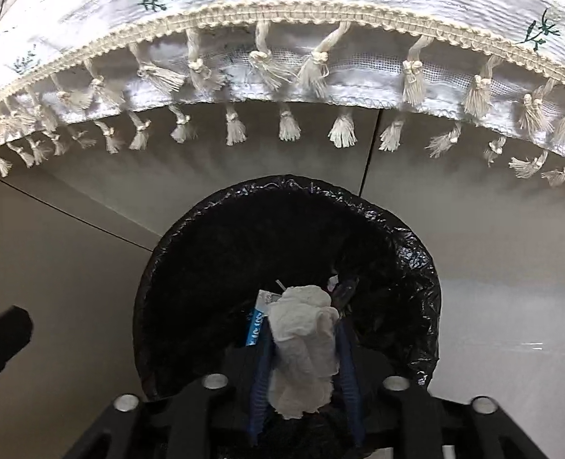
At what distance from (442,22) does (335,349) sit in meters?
0.132

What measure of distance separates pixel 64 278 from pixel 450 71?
0.538 m

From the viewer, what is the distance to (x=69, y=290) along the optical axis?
15.62 inches

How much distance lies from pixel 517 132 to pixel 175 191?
36.9cm

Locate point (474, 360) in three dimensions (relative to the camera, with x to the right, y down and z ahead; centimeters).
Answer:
(59.4, 40.2, 70.9)

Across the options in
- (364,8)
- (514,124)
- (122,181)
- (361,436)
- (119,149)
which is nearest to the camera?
(361,436)

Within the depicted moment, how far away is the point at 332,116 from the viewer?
0.165 metres

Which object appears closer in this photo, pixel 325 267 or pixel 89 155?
pixel 89 155

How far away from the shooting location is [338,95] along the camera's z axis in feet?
0.412

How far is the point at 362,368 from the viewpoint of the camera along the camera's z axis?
0.081 meters

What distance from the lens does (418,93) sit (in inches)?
4.37

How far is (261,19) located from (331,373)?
14.3 cm

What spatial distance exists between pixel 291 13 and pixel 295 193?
0.621 feet

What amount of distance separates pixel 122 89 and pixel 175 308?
0.229 metres

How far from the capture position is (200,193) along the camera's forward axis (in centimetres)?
36.2

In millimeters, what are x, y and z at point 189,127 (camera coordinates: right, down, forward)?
(-58, -63, 167)

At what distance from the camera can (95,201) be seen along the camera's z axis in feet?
1.478

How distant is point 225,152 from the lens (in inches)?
10.14

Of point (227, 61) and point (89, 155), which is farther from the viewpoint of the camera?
point (89, 155)

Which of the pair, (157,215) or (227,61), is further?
(157,215)

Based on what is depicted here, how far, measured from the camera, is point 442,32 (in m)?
0.078

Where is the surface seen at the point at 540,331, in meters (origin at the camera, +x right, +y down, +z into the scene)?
(0.893, 0.338, 0.682)

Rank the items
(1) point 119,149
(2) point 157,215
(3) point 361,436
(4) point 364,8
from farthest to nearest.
1. (2) point 157,215
2. (1) point 119,149
3. (4) point 364,8
4. (3) point 361,436
